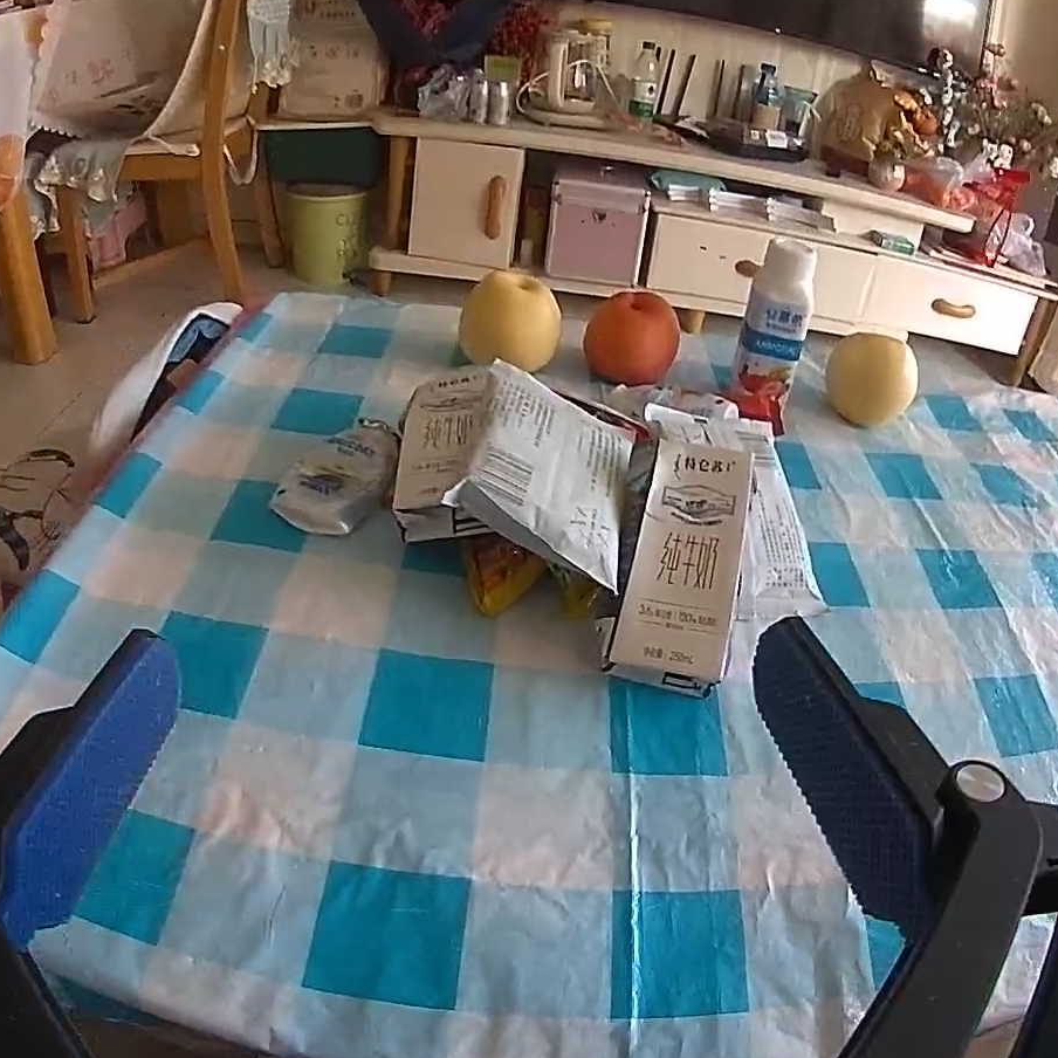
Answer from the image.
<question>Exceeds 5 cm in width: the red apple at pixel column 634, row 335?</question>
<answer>Yes.</answer>
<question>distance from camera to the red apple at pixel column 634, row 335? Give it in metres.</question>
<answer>About 0.534 m.</answer>
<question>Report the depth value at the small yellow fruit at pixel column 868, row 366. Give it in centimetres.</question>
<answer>About 50.9 cm.</answer>
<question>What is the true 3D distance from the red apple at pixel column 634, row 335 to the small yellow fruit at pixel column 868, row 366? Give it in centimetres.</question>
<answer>About 19.7 cm.</answer>
